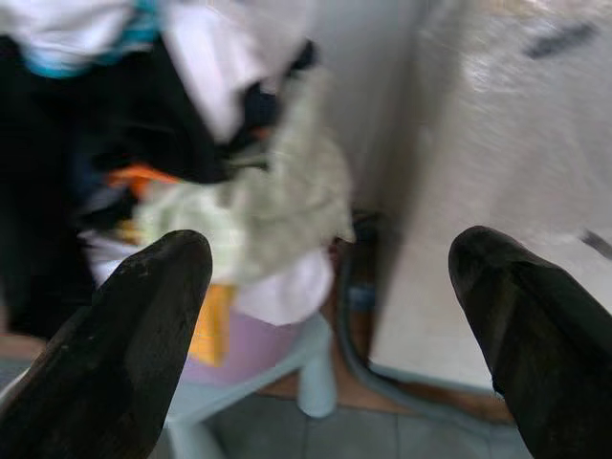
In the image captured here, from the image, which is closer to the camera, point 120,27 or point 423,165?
point 120,27

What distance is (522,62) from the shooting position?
1.182ft

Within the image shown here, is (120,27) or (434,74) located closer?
(120,27)

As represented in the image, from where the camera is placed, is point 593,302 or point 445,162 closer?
point 593,302

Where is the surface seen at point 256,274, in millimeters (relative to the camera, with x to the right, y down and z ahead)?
(-41, 36, 303)

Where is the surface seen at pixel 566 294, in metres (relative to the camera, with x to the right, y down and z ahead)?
(0.044, 0.011, 0.067)

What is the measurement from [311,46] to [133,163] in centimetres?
21.2

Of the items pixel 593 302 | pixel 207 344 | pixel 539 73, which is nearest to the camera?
pixel 593 302

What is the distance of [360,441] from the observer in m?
0.831

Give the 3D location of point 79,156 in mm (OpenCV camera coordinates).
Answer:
(-177, -56, 298)

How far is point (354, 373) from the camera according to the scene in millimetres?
891

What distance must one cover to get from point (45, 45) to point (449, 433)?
0.948 metres

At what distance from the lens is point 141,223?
1.007 ft

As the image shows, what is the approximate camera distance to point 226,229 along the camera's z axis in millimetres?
282

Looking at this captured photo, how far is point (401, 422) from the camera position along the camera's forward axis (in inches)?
33.49

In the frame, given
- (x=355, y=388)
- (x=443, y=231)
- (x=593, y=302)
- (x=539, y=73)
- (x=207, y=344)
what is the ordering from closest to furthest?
(x=593, y=302), (x=207, y=344), (x=539, y=73), (x=443, y=231), (x=355, y=388)

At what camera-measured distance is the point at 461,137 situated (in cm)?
42.5

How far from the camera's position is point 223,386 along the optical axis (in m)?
0.563

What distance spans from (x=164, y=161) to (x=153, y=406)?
0.820ft

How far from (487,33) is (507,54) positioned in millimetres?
27

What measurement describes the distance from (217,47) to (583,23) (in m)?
0.308

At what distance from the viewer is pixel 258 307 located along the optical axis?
36.5 cm

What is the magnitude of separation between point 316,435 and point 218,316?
0.657m
